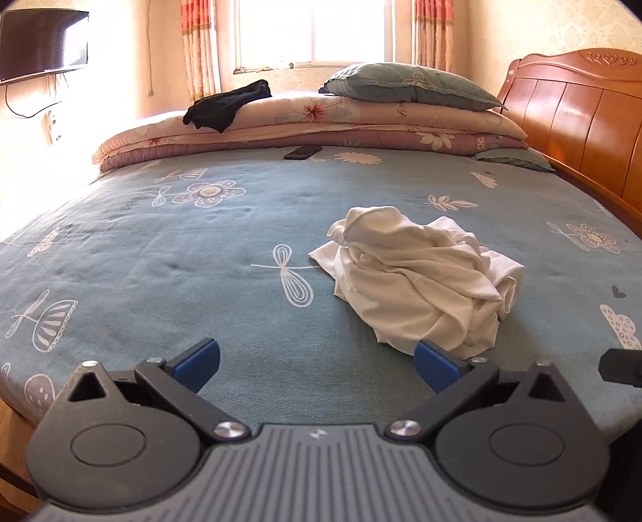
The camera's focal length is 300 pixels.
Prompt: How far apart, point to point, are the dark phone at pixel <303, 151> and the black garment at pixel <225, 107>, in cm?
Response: approx. 33.9 centimeters

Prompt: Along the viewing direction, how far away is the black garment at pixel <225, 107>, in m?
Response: approx. 0.919 meters

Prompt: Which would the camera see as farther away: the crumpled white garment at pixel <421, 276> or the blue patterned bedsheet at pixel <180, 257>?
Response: the blue patterned bedsheet

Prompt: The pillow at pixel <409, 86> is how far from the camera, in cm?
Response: approx. 89.6 centimeters

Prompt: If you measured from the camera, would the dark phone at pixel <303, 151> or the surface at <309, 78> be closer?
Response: the dark phone at pixel <303, 151>

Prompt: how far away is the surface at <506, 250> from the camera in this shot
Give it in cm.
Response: approx. 43.4 centimeters

